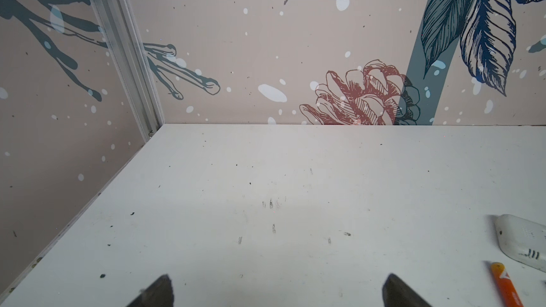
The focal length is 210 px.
How much left-right adjustment before the fingers are lined up with the orange battery at (511, 298) in mm? Number only. Count right as positive.
Answer:
205
How much more forward travel do the fingers need to be level with the orange battery at (511, 298) in mm? Number only.
Answer:
52
